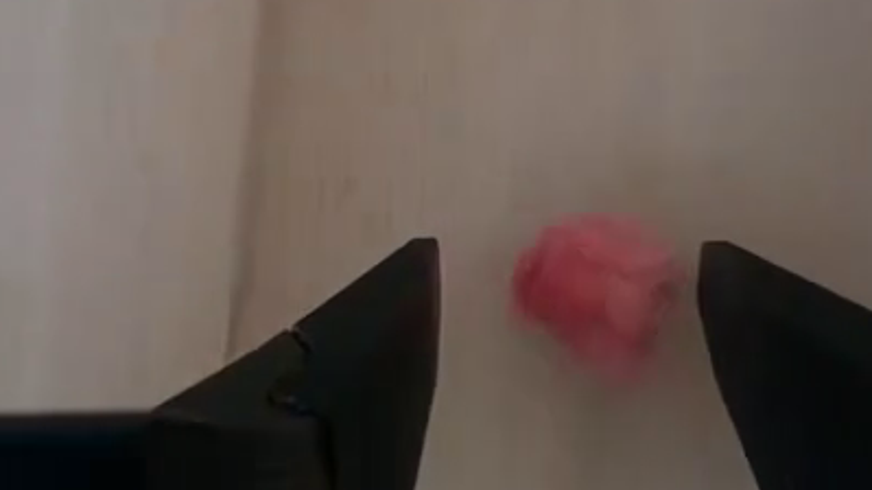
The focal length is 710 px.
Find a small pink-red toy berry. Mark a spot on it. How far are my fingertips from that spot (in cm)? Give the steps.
Where the fingertips would meet: pixel (571, 281), depth: about 11.0 cm
Small pink-red toy berry: pixel (593, 294), depth: about 12.2 cm
Ahead = object depth - fingertip depth = 12.2 - 11.0 = 1.2 cm
Right of the fingertips: about 0.5 cm
Down from the fingertips: about 0.4 cm
Straight-line distance = sqrt(ahead^2 + right^2 + down^2) = sqrt(1.2^2 + 0.5^2 + 0.4^2) = 1.4 cm
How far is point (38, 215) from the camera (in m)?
0.152
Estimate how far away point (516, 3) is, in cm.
13.5
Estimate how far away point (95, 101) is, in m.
0.152
